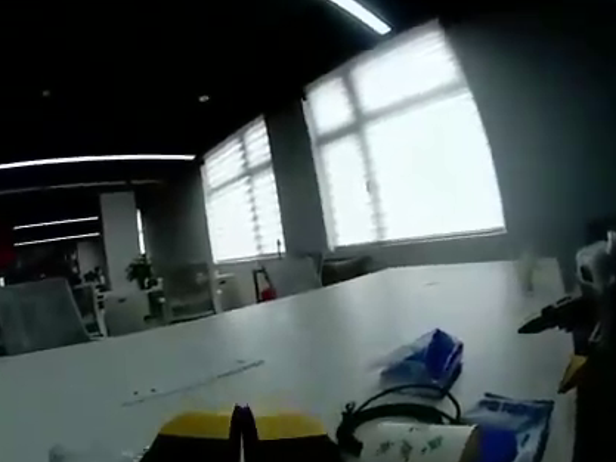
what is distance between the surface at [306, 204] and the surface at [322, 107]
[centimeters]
108.8 cm.
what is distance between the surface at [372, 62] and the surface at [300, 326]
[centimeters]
273.1 cm.
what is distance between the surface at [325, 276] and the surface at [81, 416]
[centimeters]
245.6 cm.
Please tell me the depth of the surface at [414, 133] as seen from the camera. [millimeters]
2519 mm.
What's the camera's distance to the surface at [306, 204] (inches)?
134.5 in.
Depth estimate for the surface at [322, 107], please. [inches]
126.5 in.
